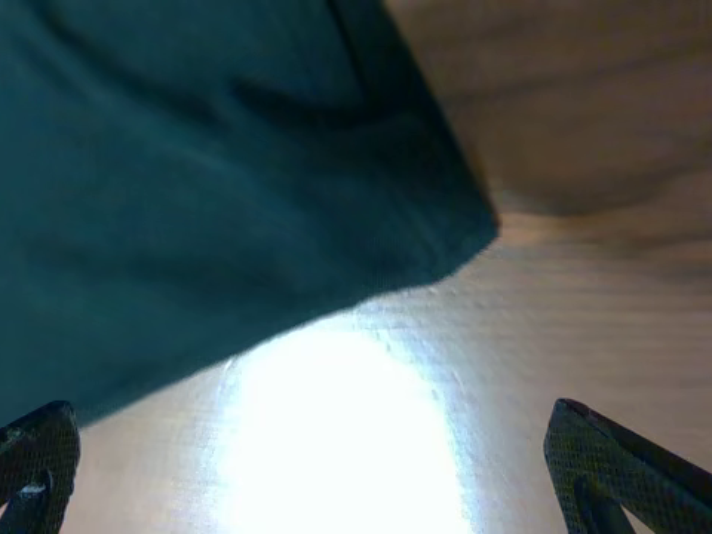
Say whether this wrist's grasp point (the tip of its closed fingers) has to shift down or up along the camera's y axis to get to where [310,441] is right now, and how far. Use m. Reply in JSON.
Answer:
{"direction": "down", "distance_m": 0.030}

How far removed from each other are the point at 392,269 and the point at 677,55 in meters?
0.10

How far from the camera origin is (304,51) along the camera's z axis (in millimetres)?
154

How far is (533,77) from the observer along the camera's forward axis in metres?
0.14

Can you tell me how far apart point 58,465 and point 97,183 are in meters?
0.12

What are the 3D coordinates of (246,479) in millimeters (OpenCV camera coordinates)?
(-43, 83, 185)

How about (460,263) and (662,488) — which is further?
(460,263)

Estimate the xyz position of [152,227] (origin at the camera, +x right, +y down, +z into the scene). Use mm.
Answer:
(-77, -15, 175)

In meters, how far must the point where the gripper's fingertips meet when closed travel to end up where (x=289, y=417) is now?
0.09

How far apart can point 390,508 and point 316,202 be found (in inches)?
4.41

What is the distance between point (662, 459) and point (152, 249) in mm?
163

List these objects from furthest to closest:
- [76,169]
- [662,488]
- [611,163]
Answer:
[76,169], [611,163], [662,488]

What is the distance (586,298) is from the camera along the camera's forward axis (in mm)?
151

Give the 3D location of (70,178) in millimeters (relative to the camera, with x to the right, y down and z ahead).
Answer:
(-113, -35, 179)

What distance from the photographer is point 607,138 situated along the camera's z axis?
0.468 ft

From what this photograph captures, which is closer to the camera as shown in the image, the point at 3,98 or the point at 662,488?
the point at 662,488

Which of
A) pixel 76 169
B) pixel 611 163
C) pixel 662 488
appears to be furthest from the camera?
pixel 76 169

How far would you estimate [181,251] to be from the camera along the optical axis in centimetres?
17.5

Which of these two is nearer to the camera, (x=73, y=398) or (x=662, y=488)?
(x=662, y=488)

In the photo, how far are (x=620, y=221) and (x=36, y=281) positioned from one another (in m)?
0.22

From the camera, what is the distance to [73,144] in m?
0.18

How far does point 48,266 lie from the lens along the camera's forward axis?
0.19 m

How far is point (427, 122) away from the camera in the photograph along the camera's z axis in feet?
0.50

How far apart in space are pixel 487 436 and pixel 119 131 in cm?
17.0

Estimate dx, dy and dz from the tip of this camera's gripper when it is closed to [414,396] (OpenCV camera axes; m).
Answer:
(0.029, 0.010, 0.072)

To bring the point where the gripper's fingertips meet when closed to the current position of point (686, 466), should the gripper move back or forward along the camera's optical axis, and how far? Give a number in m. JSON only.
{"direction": "back", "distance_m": 0.022}

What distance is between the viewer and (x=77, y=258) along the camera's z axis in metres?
0.18
